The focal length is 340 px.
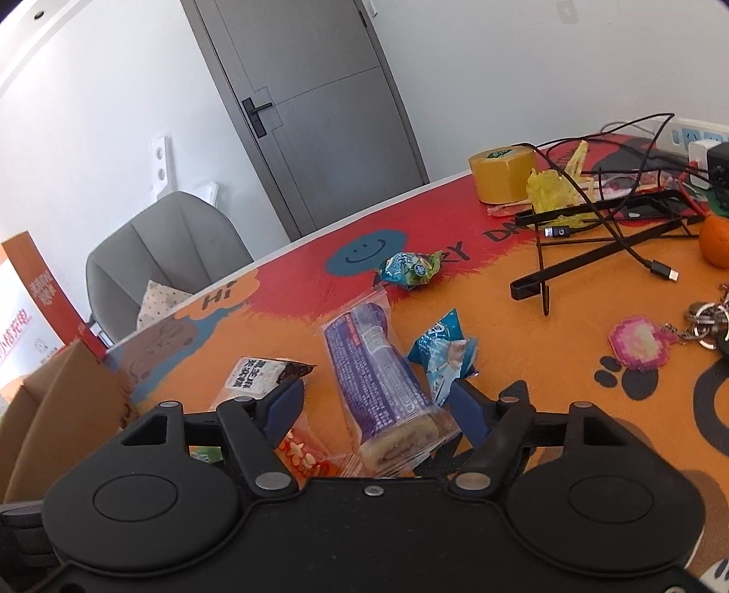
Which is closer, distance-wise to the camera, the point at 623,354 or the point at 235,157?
the point at 623,354

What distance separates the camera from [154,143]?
140.6cm

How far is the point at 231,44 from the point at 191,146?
23.47 inches

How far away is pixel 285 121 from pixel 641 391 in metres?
1.84

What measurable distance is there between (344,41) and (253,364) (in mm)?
1845

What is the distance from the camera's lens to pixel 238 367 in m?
0.23

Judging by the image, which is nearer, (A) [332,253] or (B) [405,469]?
(B) [405,469]

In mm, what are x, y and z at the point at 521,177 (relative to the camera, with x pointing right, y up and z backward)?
(158, 132, -326)

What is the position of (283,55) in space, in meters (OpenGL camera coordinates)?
(-0.470, 1.268, -1.382)

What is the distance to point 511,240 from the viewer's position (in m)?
0.29

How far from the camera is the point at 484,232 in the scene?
31.8cm

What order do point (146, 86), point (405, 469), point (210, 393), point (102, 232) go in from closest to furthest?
point (405, 469) < point (210, 393) < point (146, 86) < point (102, 232)

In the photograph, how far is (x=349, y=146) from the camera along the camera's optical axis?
171.8 cm

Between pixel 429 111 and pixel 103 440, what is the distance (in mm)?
1621

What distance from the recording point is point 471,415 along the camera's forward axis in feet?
0.33

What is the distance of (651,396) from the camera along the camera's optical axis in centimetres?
12.9

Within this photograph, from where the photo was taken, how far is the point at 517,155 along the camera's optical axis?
1.049 ft

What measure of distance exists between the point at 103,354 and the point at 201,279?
0.46 metres

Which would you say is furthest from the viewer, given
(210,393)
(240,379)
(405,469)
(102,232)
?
(102,232)

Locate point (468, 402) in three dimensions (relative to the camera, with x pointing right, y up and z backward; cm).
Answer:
(3.1, -3.3, -10.5)

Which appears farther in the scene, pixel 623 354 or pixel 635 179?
pixel 635 179

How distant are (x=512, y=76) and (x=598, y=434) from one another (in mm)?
974

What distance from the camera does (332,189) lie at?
1818mm
